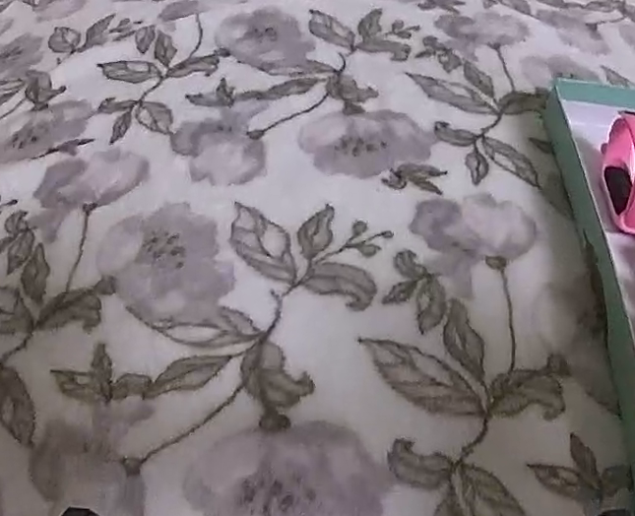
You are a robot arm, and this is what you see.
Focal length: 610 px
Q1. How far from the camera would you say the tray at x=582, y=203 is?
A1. around 11.3 in

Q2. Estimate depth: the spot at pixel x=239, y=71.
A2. around 15.3 in

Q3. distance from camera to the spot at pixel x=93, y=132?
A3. around 14.2 in

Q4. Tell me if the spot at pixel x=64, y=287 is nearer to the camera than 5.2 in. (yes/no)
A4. no

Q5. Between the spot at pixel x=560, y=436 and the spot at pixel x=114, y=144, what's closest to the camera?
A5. the spot at pixel x=560, y=436

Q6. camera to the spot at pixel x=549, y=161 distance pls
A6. around 13.1 in

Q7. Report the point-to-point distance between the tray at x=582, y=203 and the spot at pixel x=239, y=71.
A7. around 9.1 in

